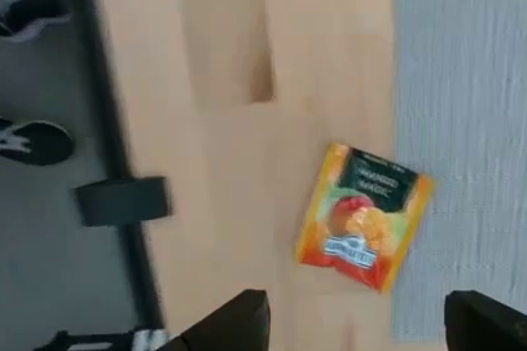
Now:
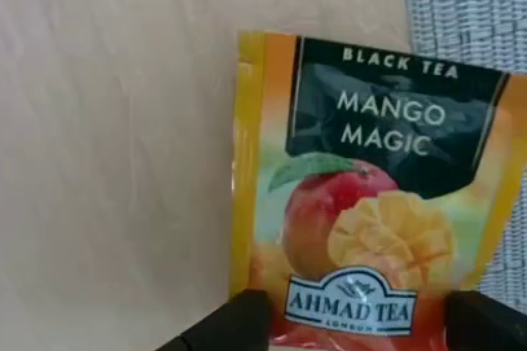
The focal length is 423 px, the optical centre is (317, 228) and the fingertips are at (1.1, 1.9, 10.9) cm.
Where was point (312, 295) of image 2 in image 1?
[336, 243]
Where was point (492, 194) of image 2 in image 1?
[410, 217]
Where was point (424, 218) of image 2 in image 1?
[382, 219]
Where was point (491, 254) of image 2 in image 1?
[406, 240]
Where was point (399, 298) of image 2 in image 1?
[369, 253]
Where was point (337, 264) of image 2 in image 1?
[348, 232]
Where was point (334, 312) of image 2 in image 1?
[343, 251]
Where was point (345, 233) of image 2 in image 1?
[353, 220]
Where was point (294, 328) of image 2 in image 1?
[326, 257]
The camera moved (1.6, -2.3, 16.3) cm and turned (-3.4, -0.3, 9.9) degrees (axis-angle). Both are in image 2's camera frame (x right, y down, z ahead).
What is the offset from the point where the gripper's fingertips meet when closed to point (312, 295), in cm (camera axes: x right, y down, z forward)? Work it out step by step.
Match in image 1: (336, 243)
Lens distortion: small
Corrected for the turn = (336, 243) rotated by (3.4, 0.3, -9.9) degrees = (338, 214)
Shift in y = 214 - 295 = -81 px
Pixels from centre = 214 - 228 = -14 px
Depth = (focal length * move down - pixels from centre * move ahead) / shift = (423 * (-2.3) - (-14) * 16.3) / (-81) = (-972.9 - (-228.2)) / (-81) = -744.7 / (-81) = 9.2 cm
Right of the camera = (x - centre x) * depth / focal length = (312 - 317) * 9.2 / 423 = -0.1 cm
Down from the camera = (y - centre y) * depth / focal length = (295 - 228) * 9.2 / 423 = 1.5 cm
Offset = (right, down, depth) - fingertips = (-0.1, 1.5, 9.2) - (1.1, 1.9, 10.9) = (-1.2, -0.4, -1.7) cm
Between the fingers? yes
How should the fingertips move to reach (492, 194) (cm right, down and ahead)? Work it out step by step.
Match in image 1: (410, 217)
Lens distortion: small
Corrected for the turn = (410, 217) rotated by (3.4, 0.3, -9.9) degrees = (407, 176)
Shift in x = 407 - 492 = -85 px
Pixels from centre = 407 - 317 = 90 px
Depth = (focal length * move right - pixels from centre * move ahead) / shift = (423 * 1.6 - 90 * 16.3) / (-85) = (676.8 - 1467) / (-85) = -790.2 / (-85) = 9.3 cm
Right of the camera = (x - centre x) * depth / focal length = (492 - 317) * 9.3 / 423 = 3.8 cm
Down from the camera = (y - centre y) * depth / focal length = (194 - 228) * 9.3 / 423 = -0.7 cm
Offset = (right, down, depth) - fingertips = (3.8, -0.7, 9.3) - (1.1, 1.9, 10.9) = (2.7, -2.6, -1.6) cm
Between the fingers? no
